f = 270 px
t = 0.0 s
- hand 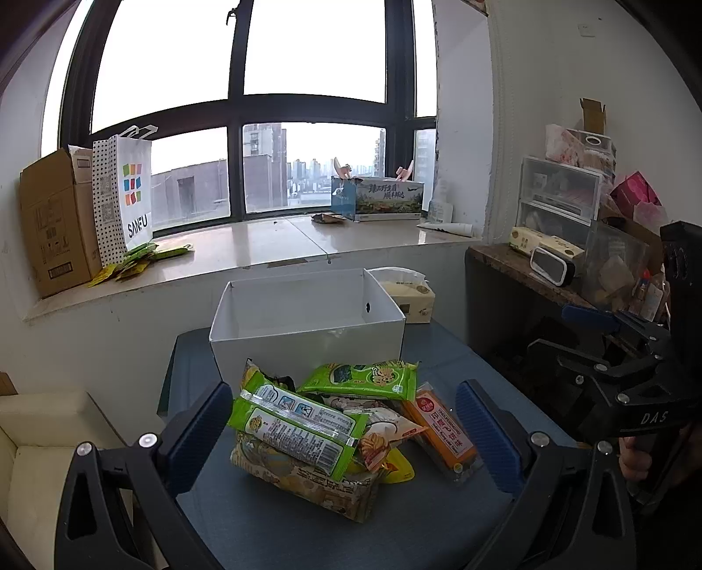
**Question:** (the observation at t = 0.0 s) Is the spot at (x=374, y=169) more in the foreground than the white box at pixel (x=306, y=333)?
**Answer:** No.

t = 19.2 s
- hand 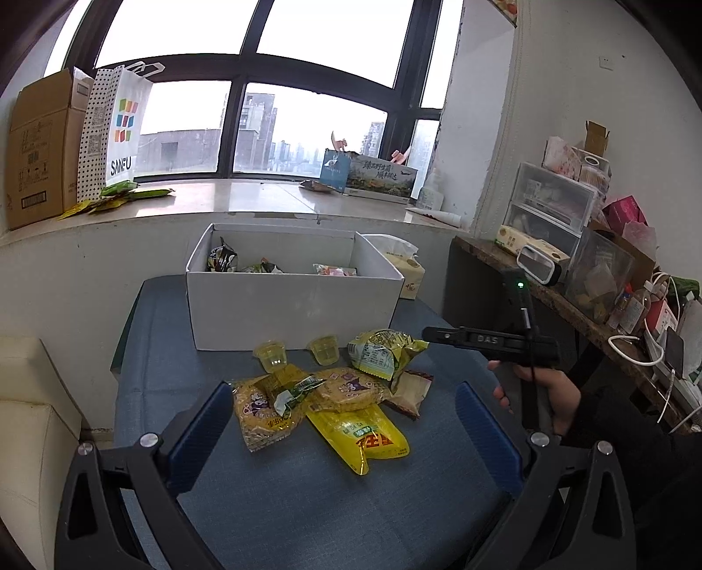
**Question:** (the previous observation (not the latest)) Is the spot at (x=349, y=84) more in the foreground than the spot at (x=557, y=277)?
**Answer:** No.

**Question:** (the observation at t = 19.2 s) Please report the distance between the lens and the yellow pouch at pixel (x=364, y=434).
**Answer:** 25 centimetres from the camera.

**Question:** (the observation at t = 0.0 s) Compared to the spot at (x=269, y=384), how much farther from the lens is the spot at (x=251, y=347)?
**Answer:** Close to 5 centimetres.

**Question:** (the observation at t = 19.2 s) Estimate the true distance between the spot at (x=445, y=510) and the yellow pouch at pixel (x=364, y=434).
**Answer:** Around 13 centimetres.

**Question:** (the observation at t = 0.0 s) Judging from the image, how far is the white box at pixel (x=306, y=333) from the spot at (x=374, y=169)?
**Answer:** Close to 105 centimetres.

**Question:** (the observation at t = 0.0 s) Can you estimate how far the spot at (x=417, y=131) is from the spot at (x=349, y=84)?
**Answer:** 37 centimetres

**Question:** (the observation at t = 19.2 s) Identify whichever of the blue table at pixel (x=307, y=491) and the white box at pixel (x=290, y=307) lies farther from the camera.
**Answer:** That's the white box.

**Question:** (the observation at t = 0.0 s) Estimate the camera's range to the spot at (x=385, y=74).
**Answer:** Looks like 90 centimetres.

